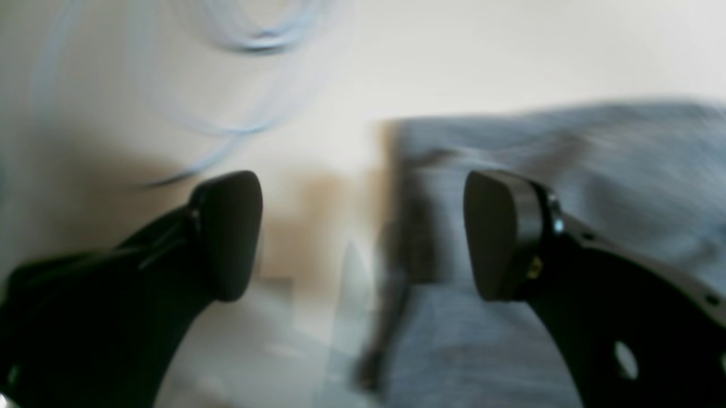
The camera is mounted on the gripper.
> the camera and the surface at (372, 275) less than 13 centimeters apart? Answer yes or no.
no
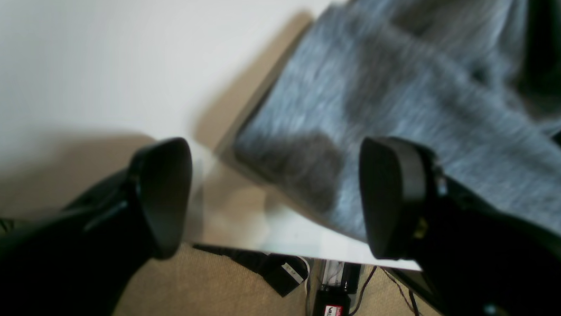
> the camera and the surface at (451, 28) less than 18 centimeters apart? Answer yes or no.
yes
